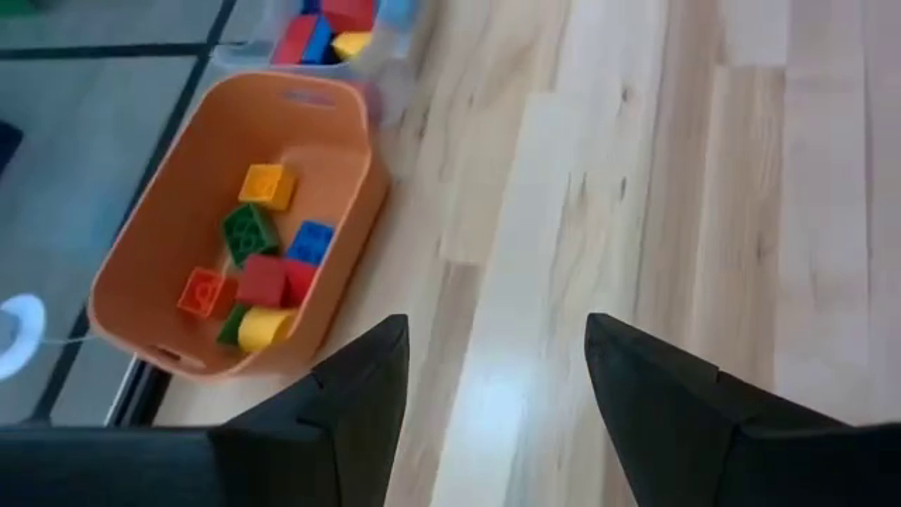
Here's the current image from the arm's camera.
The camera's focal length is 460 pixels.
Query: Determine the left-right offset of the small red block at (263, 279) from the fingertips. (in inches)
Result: That's 5.8in to the left.
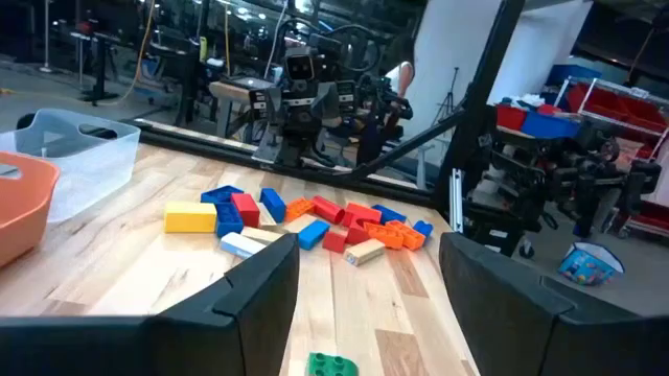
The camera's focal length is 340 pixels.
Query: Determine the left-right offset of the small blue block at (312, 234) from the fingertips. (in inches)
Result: That's 1.7in to the left.
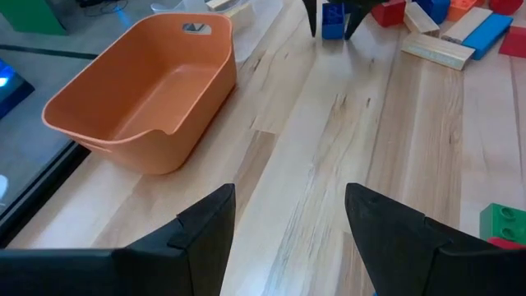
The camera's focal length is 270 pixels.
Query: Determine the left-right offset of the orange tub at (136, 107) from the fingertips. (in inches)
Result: That's 7.4in to the left.
